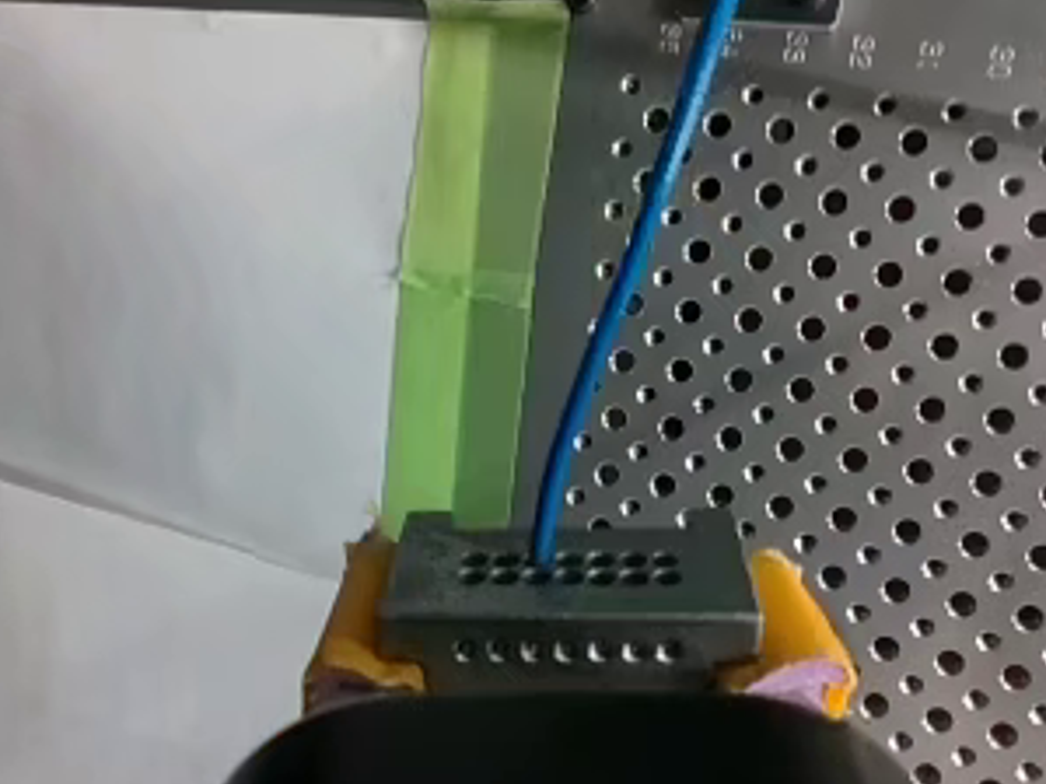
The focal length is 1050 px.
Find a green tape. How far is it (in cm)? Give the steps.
Position in the image: (495, 50)
Opposite edges: (402, 260), (534, 273)
Apparent size = √((534 - 402)² + (273 - 260)²) = 133 px
Physical size ≈ 4.9 cm
Distance = focal length · physical size / apparent size = 1050 · 4.9 / 133 = 38.7 cm
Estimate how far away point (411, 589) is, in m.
0.118
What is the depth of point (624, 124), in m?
0.347
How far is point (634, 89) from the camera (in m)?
0.349
